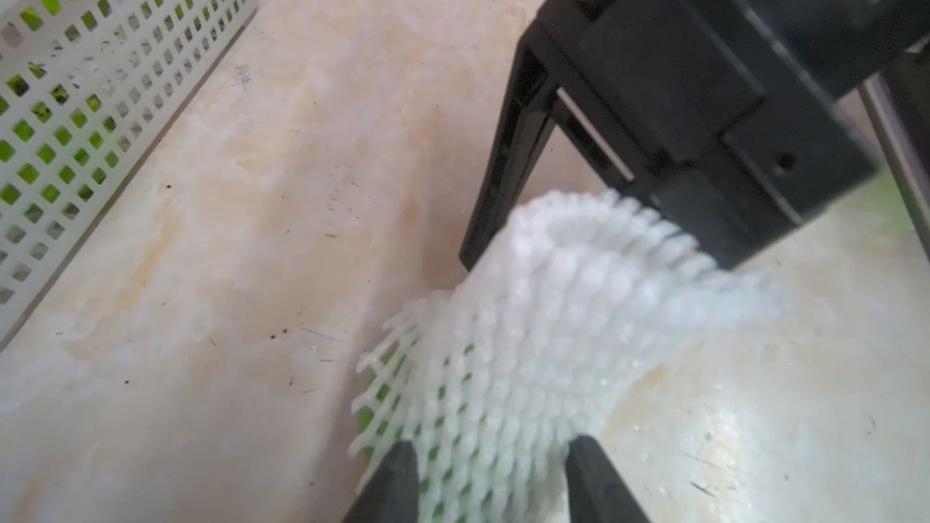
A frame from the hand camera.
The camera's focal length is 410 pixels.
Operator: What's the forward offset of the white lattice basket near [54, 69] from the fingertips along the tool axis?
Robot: ~12.4 cm
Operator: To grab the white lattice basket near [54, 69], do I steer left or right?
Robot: left
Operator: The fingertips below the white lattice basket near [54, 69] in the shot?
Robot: yes
